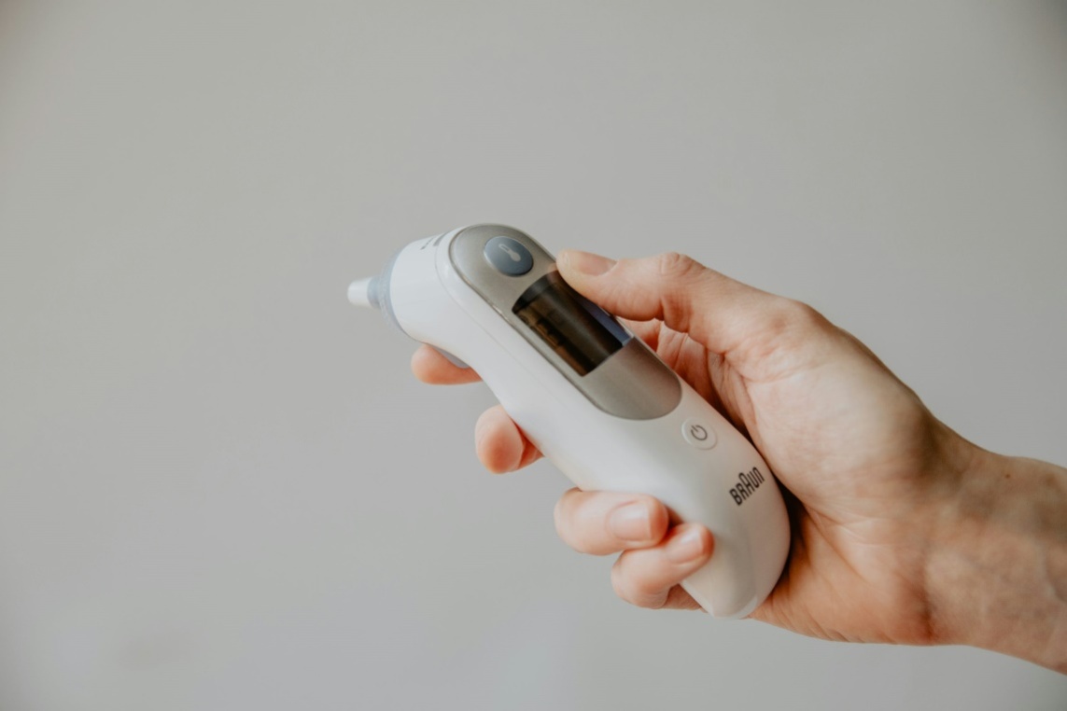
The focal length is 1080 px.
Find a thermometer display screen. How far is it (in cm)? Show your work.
Location: (569, 323)
Endpoints: (525, 291), (610, 354)
Size in the image = sqrt((610 - 525)^2 + (354 - 291)^2) = 106 px
Actual size: about 2.8 cm
Distance = focal length * actual size / size in the image = 1080 * 2.8 / 106 = 28.5 cm
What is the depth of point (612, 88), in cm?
39.6
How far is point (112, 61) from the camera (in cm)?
34.5
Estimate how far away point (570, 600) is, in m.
0.399
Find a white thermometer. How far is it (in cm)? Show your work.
Location: (591, 395)
Endpoints: (409, 244), (783, 561)
Size in the image = sqrt((783 - 409)^2 + (561 - 244)^2) = 490 px
Actual size: about 13.0 cm
Distance = focal length * actual size / size in the image = 1080 * 13.0 / 490 = 28.7 cm
